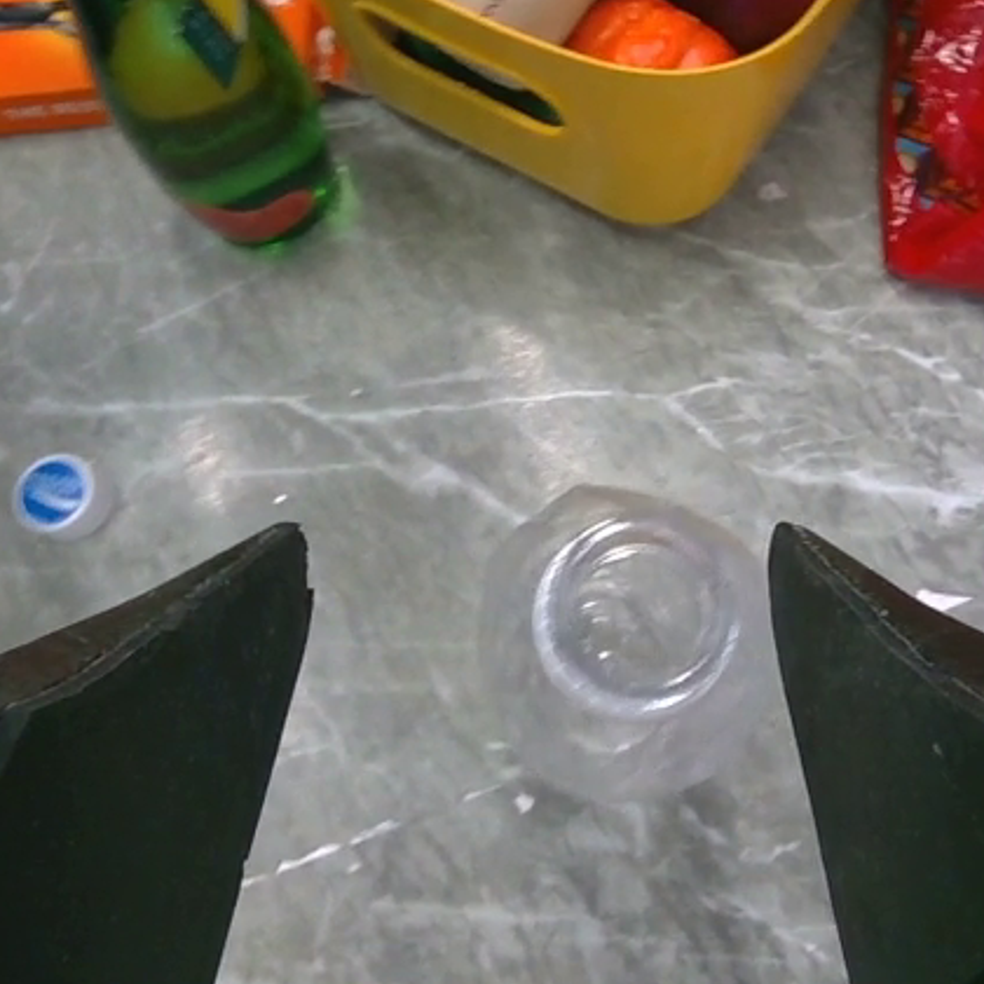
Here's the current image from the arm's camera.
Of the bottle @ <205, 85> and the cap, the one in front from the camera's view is the bottle.
